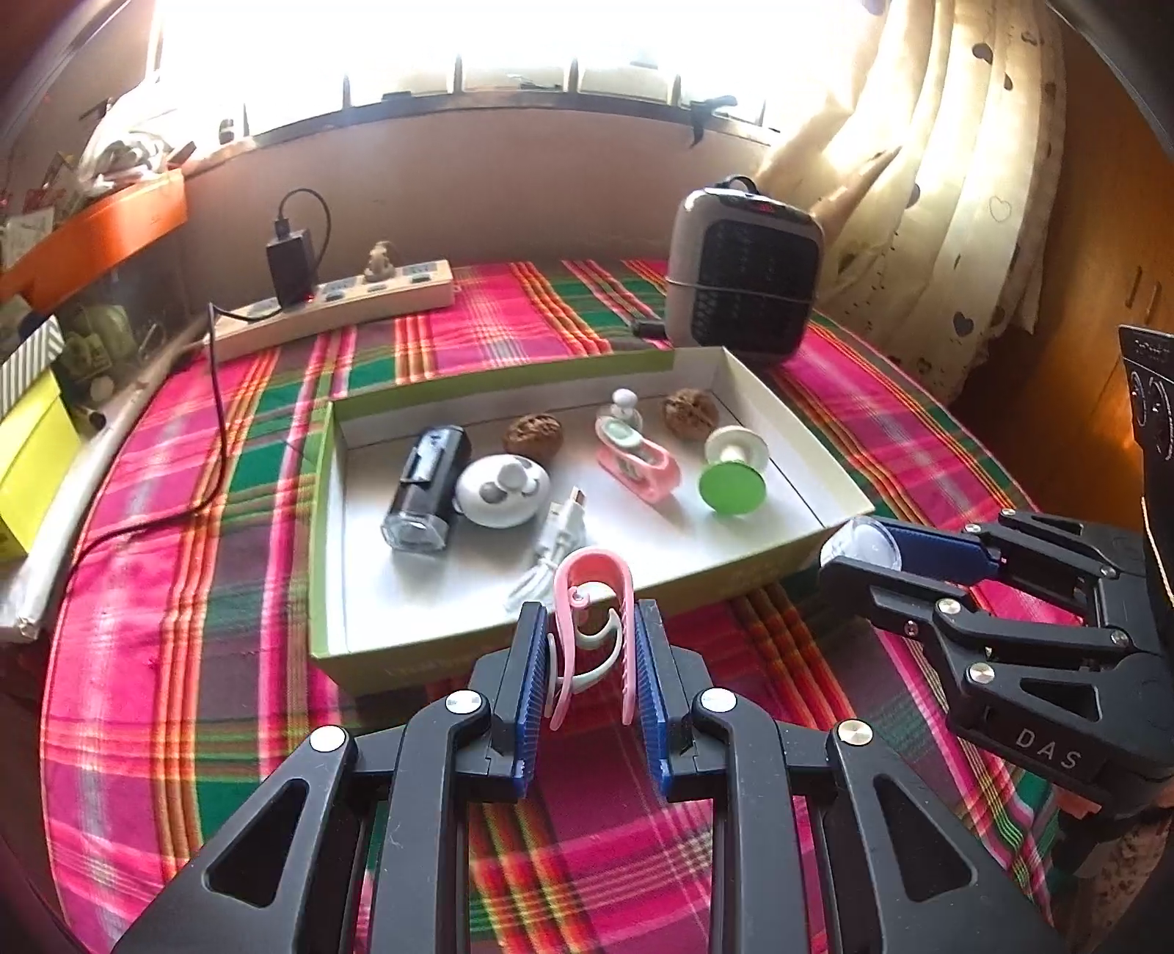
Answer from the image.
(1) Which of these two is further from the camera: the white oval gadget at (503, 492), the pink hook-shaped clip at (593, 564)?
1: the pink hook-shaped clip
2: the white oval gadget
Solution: 2
